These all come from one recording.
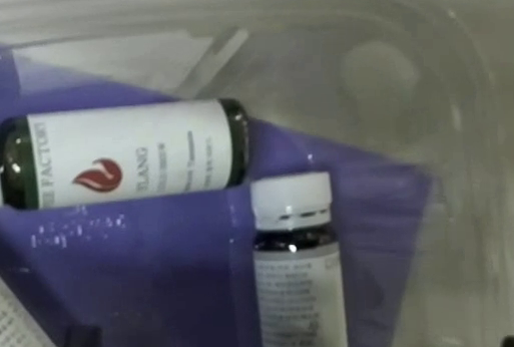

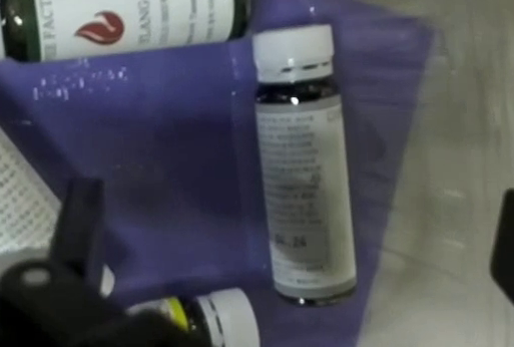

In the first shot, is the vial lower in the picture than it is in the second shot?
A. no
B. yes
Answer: B
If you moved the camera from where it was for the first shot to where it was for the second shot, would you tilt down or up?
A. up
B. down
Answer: B
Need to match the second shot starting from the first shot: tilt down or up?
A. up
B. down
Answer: B
